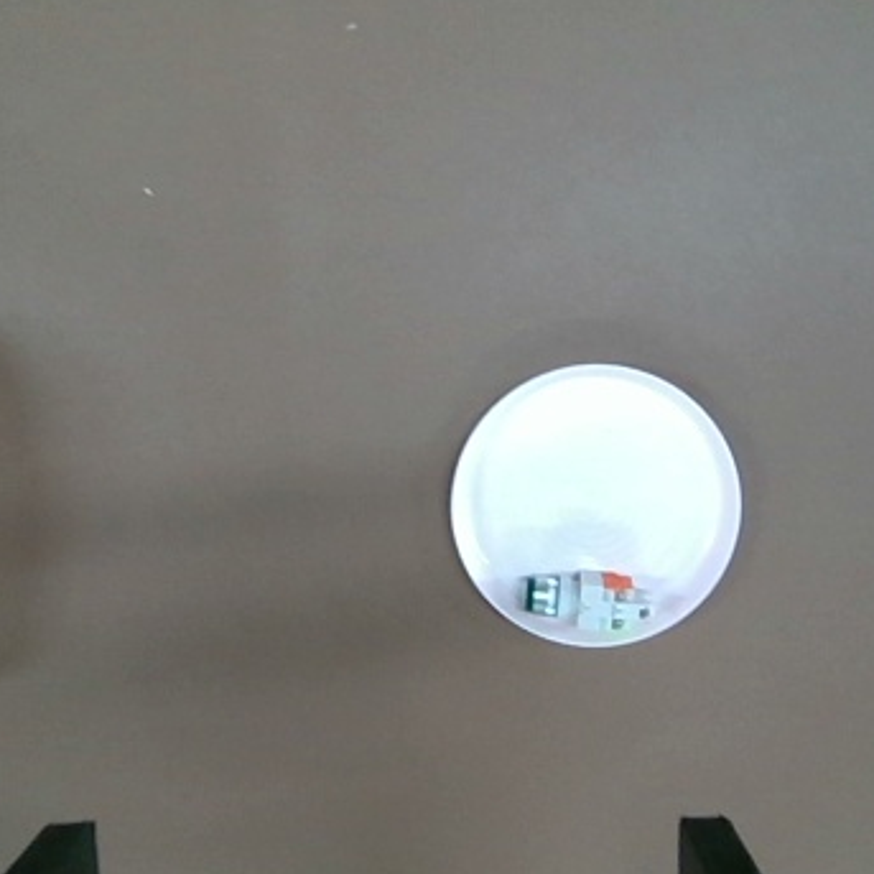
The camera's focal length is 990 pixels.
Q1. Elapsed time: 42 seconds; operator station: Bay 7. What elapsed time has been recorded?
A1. 42 seconds

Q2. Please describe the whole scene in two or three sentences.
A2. A round white dish rests on a plain brownish-grey surface, with a small white, orange and green component lying inside it near its lower edge. Two dark gripper tips are visible at the bottom of the image, and a few tiny pale specks lie on the surface.

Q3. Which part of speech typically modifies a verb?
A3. An adverb

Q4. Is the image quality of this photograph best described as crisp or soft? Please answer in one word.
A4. Soft

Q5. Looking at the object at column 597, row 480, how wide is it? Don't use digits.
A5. nineteen centimetres

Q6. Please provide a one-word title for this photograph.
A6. Plate

